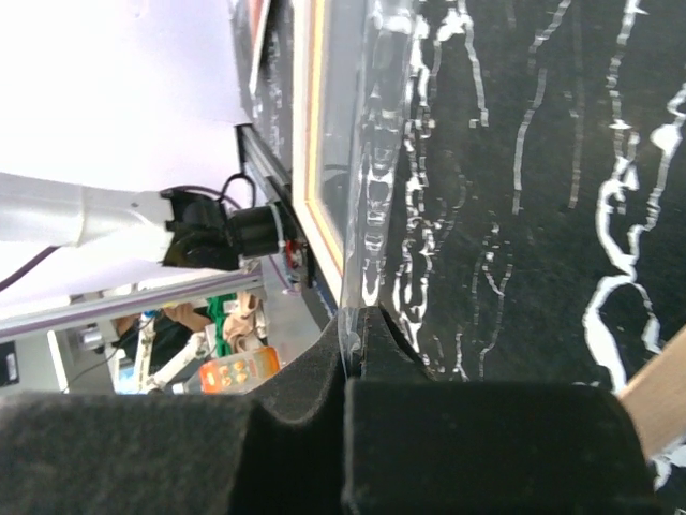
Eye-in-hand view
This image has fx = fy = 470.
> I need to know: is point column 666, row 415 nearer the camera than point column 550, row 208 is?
yes
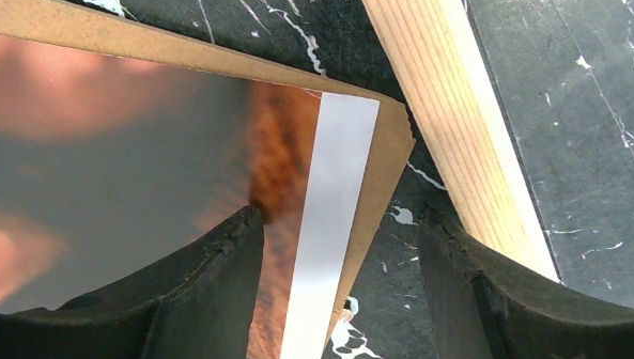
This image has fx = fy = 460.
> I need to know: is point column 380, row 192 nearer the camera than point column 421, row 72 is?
no
